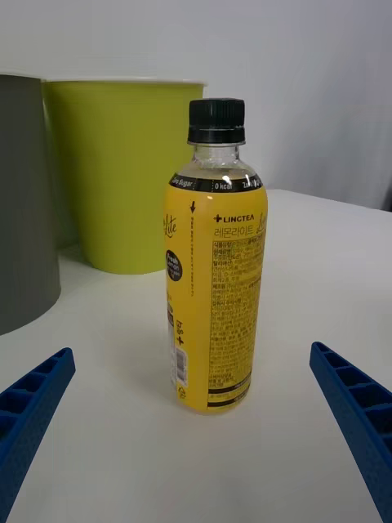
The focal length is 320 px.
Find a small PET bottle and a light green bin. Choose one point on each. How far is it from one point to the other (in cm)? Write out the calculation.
Small PET bottle: at (214, 269), depth ~ 18.0 cm
Light green bin: at (122, 168), depth ~ 36.0 cm
Difference in the image plane ~ 14.3 cm
Depth difference = 36.0 - 18.0 = 18.0 cm
Straight-line distance = sqrt(difference in the image plane**2 + depth difference**2) = sqrt(14.3**2 + 18.0**2) = 23.0 cm
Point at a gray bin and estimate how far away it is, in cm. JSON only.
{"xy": [20, 203], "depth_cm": 28.4}
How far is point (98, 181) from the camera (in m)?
0.370
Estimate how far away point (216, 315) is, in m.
0.193
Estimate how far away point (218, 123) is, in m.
0.161
